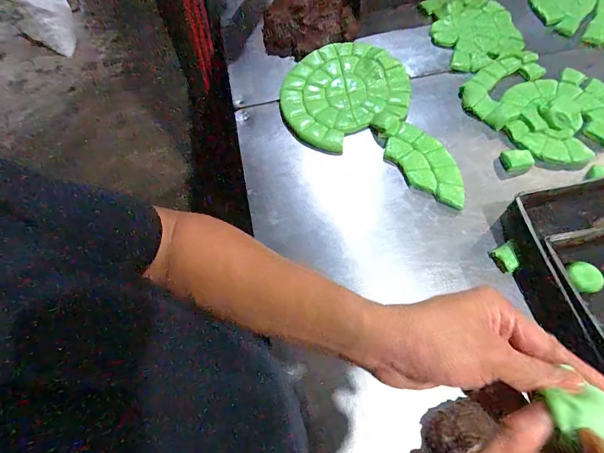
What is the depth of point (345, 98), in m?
0.780
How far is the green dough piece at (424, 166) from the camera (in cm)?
69.0
